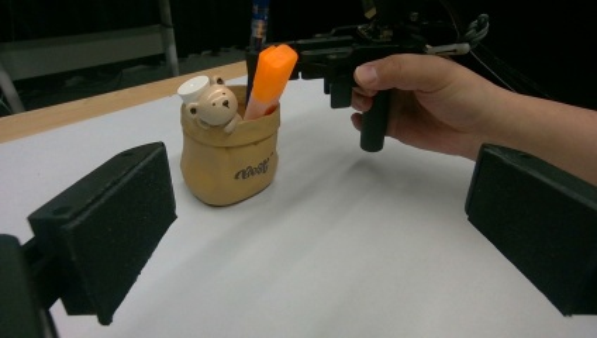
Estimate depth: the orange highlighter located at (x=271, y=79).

8 inches

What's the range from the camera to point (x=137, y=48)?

63 inches

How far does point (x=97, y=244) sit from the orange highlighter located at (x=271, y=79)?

6 inches

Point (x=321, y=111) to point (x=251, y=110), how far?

8 inches

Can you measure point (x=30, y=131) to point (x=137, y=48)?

58 inches

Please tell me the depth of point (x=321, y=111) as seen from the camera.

17 inches

